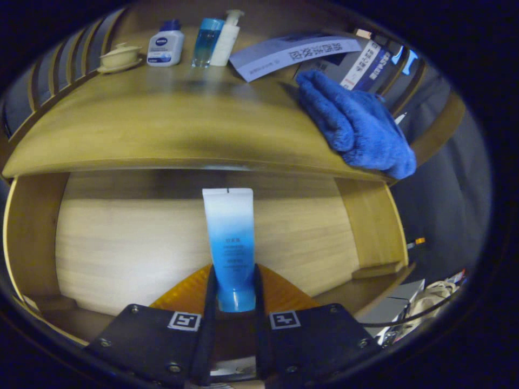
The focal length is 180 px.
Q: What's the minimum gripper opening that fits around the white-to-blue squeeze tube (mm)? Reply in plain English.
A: Just about 33 mm.
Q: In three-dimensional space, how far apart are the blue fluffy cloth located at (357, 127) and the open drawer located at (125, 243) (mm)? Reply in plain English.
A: ~288 mm
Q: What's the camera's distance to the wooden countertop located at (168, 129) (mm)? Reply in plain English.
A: About 128 mm from the camera.
